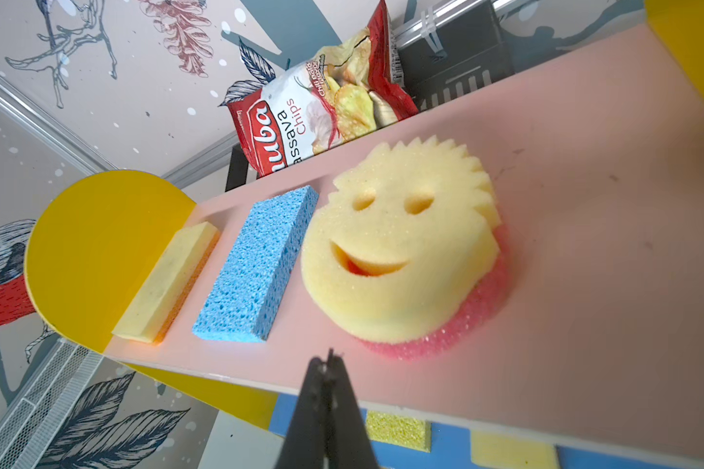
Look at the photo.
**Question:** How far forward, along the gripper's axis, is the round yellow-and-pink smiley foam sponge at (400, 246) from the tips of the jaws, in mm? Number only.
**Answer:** 54

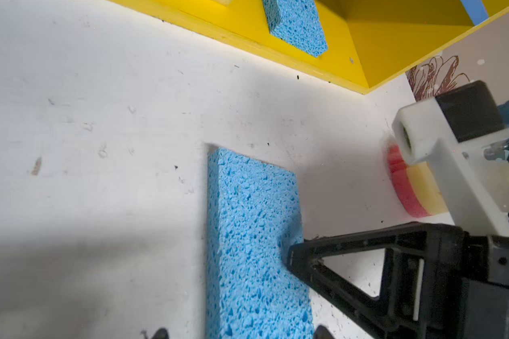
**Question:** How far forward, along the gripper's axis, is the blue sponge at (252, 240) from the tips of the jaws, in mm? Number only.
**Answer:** 73

